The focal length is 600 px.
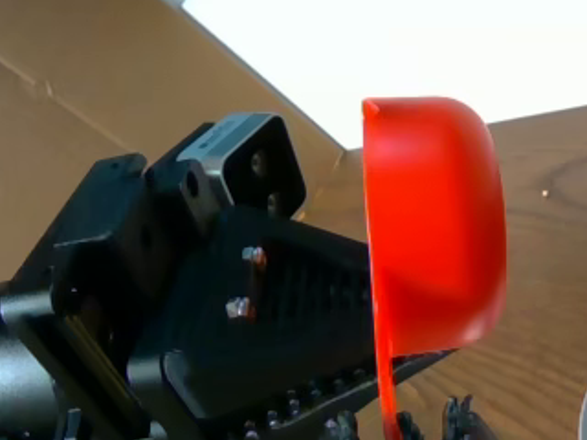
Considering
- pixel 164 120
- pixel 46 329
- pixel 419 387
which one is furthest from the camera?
pixel 164 120

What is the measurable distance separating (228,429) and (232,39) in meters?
0.868

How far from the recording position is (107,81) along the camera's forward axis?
3.015 feet

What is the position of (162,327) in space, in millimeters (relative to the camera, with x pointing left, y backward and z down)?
(30, -147, 26)

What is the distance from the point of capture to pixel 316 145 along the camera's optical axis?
1.044 metres

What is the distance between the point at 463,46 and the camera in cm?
63.0

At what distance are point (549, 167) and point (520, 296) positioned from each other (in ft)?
0.509

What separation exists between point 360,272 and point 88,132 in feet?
2.707

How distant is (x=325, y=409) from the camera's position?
0.152m

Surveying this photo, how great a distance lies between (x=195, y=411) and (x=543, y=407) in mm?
351

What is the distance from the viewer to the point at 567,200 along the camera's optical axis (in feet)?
1.720

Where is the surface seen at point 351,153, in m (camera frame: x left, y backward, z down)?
(-0.103, -1.030, -0.114)

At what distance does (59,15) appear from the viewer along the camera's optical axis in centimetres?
89.5

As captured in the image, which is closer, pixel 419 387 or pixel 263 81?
pixel 419 387

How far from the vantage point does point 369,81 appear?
81.1 centimetres

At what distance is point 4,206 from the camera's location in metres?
0.872

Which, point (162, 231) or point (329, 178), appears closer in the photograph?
point (162, 231)

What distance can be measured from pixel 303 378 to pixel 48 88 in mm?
847

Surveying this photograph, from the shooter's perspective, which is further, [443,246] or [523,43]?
[523,43]

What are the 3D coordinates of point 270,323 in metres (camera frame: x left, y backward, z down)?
(0.005, -0.144, 0.025)

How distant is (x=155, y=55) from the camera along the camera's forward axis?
3.095 feet

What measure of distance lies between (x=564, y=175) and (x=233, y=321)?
49.6 cm

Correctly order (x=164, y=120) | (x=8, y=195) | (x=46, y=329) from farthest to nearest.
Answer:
(x=164, y=120), (x=8, y=195), (x=46, y=329)
